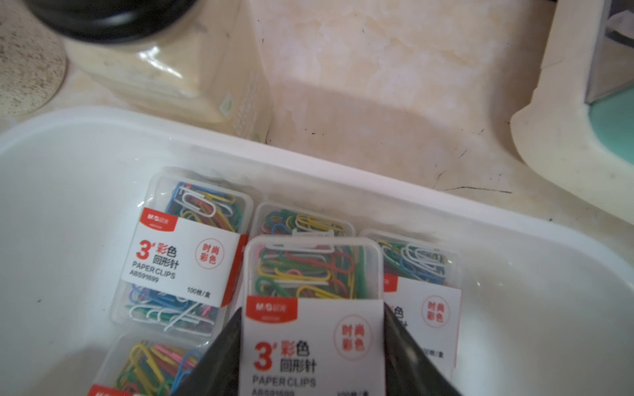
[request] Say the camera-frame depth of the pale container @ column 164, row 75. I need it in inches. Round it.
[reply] About 3 in
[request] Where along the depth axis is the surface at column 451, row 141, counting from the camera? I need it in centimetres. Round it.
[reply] About 15 cm
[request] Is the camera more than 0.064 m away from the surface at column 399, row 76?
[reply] Yes
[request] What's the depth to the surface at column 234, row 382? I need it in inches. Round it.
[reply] About 3 in
